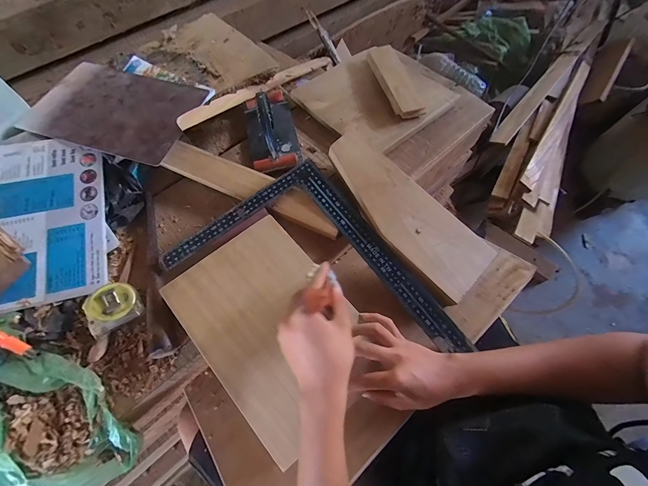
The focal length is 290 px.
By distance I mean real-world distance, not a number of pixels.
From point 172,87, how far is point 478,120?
630 millimetres

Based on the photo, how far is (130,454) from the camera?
1.272 feet

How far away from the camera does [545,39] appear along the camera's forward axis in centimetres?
139.5

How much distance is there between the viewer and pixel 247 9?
37.90 inches

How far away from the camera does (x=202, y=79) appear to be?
612mm

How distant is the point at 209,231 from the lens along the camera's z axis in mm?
463

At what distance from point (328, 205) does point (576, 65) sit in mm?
1456

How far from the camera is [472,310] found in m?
0.45

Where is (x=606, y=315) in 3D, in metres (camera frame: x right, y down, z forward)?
(0.999, 0.254, 1.015)

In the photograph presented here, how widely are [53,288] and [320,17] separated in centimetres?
120.5

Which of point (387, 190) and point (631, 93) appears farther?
point (631, 93)

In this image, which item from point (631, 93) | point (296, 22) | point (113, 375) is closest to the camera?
point (113, 375)

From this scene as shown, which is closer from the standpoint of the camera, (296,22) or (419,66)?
(419,66)

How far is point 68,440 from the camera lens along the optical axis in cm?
35.7

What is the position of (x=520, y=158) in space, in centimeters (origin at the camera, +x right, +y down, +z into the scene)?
(65.7, -28.2, 96.2)

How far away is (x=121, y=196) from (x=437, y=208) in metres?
0.56

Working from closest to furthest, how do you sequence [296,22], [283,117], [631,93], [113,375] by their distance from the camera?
[113,375] < [283,117] < [296,22] < [631,93]

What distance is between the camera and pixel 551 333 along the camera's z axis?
3.176ft

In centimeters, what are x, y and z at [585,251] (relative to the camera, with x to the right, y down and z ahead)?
(100.9, 3.3, 110.8)

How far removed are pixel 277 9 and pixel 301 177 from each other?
86.6cm

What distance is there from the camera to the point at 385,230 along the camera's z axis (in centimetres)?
45.7

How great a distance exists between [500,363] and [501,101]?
110.1 centimetres

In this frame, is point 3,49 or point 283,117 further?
point 3,49
